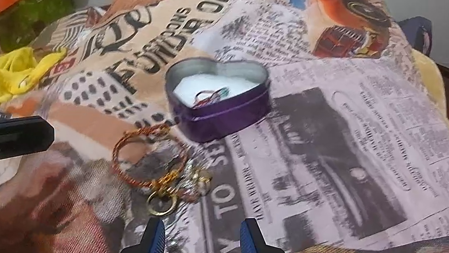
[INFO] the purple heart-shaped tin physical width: 3.5 in.
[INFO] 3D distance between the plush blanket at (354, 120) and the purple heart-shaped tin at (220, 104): 5.0 in.
